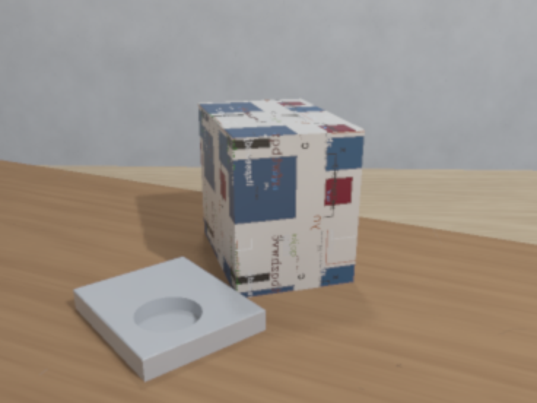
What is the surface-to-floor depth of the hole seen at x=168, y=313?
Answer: 7 millimetres
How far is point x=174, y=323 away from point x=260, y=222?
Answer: 60 millimetres
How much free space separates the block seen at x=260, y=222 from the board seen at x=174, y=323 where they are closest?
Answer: 6 millimetres
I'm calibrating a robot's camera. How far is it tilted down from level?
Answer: 20 deg
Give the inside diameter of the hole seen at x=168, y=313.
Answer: 29 millimetres
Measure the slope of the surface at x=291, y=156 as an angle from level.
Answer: 90 deg
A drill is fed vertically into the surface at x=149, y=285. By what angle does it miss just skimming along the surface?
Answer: 90 deg
